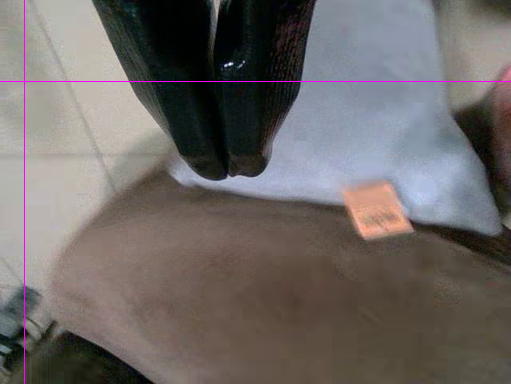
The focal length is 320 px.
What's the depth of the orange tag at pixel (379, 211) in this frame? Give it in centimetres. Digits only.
27.8

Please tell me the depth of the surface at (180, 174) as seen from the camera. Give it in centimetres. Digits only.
31.5

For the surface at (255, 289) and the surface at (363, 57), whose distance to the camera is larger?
surface at (255, 289)

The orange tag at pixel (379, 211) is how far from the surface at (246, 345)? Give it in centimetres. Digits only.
23.8

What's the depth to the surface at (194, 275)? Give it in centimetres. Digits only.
36.5

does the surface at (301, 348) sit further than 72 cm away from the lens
nope

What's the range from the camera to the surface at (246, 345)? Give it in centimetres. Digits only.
39.5

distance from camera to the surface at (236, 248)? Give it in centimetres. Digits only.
34.5

